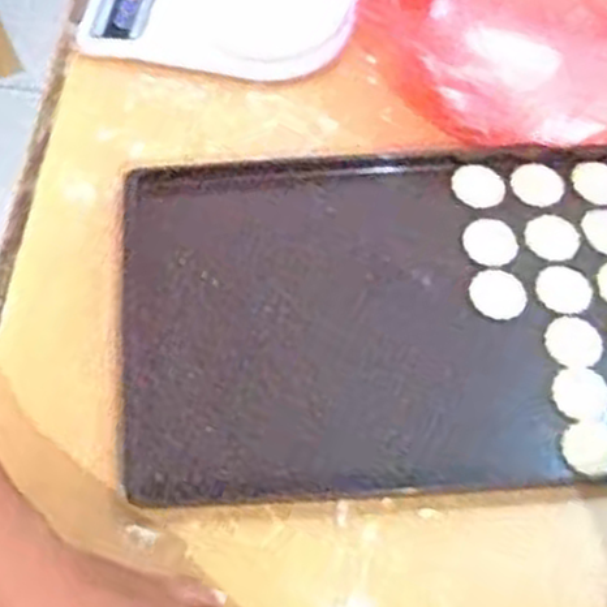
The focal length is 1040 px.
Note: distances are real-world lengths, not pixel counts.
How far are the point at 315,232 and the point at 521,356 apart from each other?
15.9 centimetres

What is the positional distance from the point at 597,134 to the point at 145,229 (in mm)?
323

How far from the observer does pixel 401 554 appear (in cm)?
61.3

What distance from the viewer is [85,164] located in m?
0.724

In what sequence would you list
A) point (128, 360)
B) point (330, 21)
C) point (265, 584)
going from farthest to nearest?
point (330, 21)
point (128, 360)
point (265, 584)

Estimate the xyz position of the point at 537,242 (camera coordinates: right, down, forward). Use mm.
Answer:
(159, -41, 714)

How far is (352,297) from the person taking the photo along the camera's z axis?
0.693m

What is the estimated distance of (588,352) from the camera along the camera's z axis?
2.221 feet

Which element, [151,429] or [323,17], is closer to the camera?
[151,429]

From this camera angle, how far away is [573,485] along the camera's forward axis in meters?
0.635

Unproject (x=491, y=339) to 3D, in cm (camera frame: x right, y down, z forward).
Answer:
(12.1, 2.3, 67.9)

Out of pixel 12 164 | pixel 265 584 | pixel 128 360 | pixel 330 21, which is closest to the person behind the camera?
pixel 265 584

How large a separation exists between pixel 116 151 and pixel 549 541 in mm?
386

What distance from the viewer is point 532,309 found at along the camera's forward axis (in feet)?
2.260

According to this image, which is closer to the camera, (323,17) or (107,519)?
(107,519)

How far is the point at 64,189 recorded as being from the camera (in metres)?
0.718

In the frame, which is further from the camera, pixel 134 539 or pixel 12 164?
pixel 12 164

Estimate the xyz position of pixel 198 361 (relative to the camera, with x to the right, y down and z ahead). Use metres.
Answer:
(-0.068, 0.037, 0.673)

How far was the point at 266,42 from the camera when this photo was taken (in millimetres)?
767

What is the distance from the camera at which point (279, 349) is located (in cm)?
67.8

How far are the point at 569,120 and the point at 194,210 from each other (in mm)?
268

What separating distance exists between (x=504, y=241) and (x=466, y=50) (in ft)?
0.431

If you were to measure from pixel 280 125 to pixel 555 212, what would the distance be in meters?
0.203
